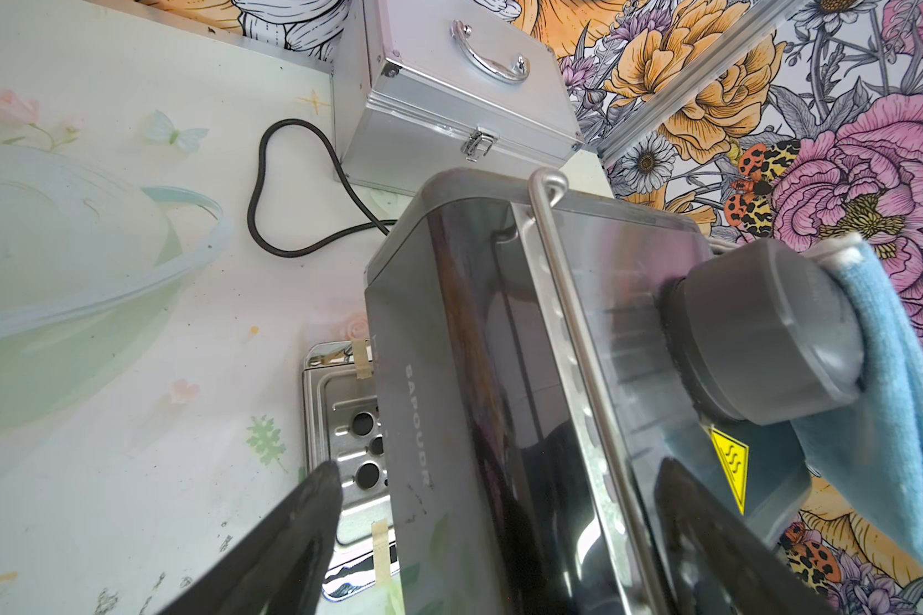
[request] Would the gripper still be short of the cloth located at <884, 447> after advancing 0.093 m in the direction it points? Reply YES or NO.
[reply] NO
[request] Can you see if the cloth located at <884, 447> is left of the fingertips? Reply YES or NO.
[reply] NO
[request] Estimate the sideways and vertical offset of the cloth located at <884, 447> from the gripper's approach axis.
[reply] right by 0.154 m, down by 0.039 m
